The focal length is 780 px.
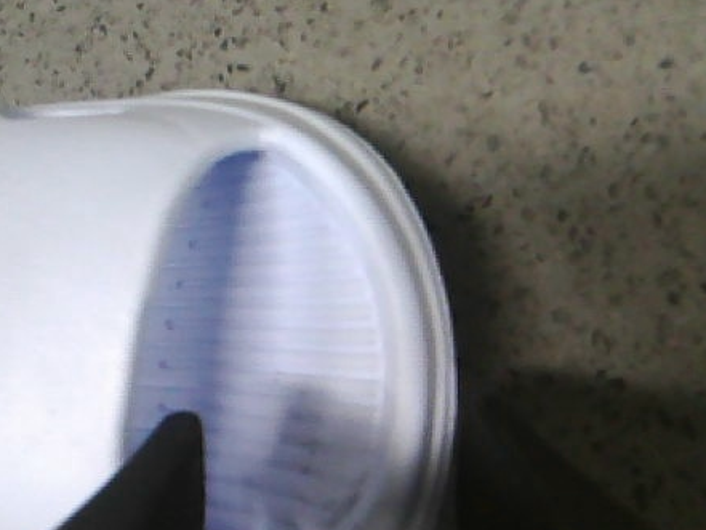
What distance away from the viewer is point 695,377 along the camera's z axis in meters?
0.131

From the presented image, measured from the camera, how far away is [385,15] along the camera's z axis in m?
0.168

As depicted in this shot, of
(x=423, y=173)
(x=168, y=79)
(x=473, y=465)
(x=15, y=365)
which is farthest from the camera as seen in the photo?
(x=168, y=79)

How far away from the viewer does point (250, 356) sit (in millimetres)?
139

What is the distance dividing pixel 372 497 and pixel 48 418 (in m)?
0.053

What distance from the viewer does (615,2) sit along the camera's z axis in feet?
0.485

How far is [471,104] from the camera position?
156mm

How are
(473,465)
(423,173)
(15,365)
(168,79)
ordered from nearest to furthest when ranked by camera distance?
1. (473,465)
2. (15,365)
3. (423,173)
4. (168,79)

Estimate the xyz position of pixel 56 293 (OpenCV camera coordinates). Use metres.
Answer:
(-0.049, 0.005, 0.130)

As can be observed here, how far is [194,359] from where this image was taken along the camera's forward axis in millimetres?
137

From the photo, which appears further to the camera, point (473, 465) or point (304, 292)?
point (304, 292)

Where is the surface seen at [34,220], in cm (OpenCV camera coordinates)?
(-5.6, -0.8, 13.6)

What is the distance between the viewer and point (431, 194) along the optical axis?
0.156 m

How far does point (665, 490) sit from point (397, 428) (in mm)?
45

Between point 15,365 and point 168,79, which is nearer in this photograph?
point 15,365

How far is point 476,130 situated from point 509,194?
1.5 cm

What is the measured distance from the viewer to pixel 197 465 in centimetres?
10.3

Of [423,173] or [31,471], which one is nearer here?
[31,471]

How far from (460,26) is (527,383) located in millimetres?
73

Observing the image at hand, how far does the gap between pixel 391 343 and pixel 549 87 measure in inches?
2.40

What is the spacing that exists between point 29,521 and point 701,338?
11.3 cm

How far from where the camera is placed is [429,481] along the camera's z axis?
0.122 meters

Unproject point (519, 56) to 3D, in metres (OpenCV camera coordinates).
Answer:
(0.033, -0.041, 0.154)
